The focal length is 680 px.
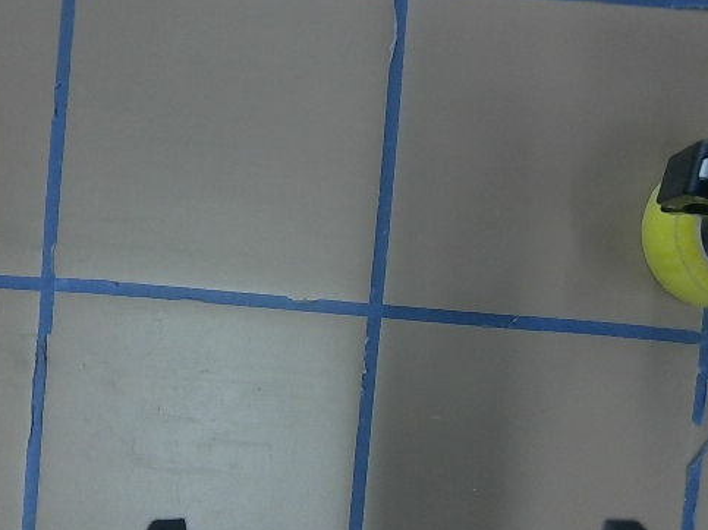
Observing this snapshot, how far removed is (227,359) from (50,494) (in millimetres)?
166

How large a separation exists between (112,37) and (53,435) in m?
0.295

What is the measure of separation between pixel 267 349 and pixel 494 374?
0.167 m

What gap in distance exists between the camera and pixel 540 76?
499 mm

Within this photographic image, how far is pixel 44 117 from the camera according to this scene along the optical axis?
495mm

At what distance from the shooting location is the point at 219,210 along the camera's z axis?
0.495 meters

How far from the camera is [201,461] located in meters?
0.492

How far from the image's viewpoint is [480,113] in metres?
0.498

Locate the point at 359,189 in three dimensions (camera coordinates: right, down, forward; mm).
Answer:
(4, -55, 497)

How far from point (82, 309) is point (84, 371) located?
4.5 centimetres

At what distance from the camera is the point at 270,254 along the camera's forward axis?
1.625 ft

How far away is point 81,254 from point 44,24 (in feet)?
0.556

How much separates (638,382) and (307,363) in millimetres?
241

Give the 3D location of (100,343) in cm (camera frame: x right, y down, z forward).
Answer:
(-18.6, 5.8, 49.3)

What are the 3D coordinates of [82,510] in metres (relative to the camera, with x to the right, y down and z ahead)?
(-0.200, 0.182, 0.491)

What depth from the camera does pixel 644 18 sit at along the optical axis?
500 millimetres

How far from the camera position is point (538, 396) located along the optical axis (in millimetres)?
495

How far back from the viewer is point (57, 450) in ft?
1.611
